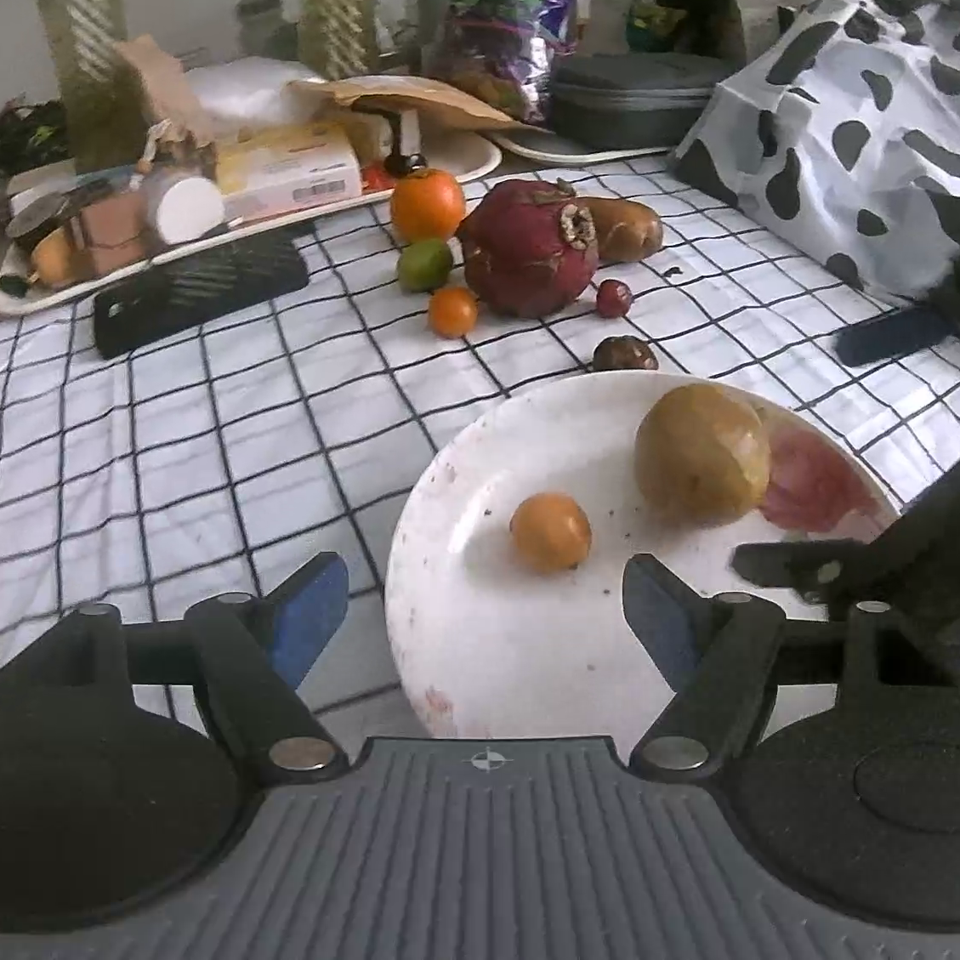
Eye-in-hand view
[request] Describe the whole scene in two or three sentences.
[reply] A gripper with two dark jaws reaches over a table covered with a white cloth that has a black grid pattern. In front of it is a white plate holding a small orange round item and a larger yellow-brown one, with more fruit and vegetables on the cloth beyond. Trays of assorted items, a dark zippered case and a white cloth with black patches are towards the back.
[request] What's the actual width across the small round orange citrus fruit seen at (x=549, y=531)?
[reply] 2.9 centimetres
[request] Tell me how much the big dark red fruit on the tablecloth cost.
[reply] Can't tell its price from a photo.
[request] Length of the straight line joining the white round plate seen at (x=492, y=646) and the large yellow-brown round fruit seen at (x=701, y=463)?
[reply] 9.8 centimetres
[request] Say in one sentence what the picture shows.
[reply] A gripper is poised over a table with a white plate and assorted round produce on a checked cloth.
